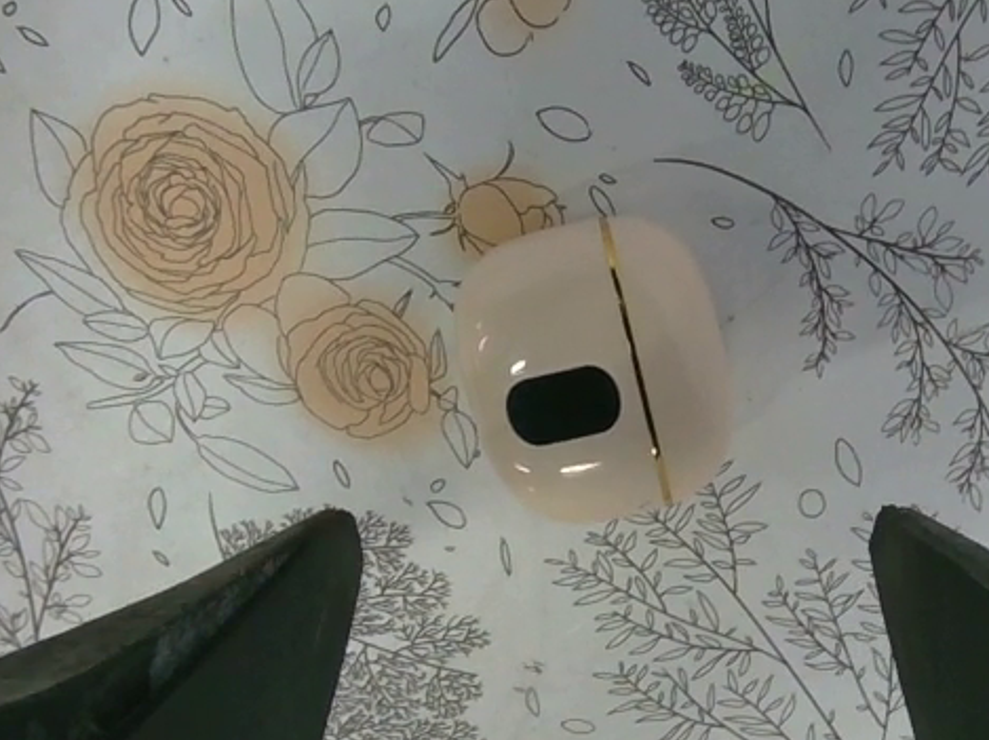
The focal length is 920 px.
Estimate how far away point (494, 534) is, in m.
0.187
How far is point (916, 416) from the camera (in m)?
0.184
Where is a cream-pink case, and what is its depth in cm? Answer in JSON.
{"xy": [589, 340], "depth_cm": 14.9}
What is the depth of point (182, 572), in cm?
18.5
